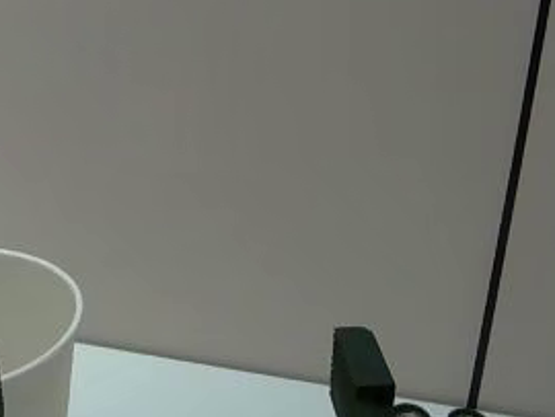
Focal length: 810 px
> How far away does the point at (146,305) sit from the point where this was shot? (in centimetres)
42.7 cm
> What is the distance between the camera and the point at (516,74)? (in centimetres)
35.3 cm
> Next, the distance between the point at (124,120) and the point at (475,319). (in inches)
7.5 in
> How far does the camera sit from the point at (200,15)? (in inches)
14.0 in
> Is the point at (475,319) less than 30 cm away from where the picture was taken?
No
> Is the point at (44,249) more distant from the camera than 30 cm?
Yes
